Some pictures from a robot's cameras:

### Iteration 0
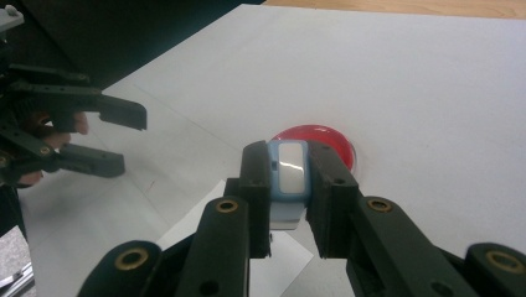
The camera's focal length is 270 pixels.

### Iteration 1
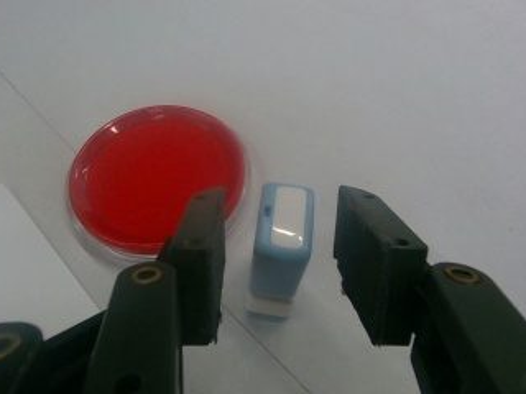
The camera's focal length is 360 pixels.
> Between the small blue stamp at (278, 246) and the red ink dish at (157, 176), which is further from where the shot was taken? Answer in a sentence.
The red ink dish is further.
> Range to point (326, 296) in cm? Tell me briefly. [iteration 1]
Looks like 14.2 centimetres.
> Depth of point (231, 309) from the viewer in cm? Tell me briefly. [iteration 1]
About 13.8 centimetres from the camera.
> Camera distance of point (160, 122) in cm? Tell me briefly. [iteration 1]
Approximately 16.8 centimetres.
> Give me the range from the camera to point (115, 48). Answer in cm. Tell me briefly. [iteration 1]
Estimated at 21.6 centimetres.
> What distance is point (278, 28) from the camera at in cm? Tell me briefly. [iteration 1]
Roughly 23.0 centimetres from the viewpoint.
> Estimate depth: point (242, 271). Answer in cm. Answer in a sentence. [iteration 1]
It's roughly 14.6 centimetres from the lens.
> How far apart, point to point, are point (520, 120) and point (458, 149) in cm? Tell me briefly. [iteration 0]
Best guess: 5.2 centimetres.
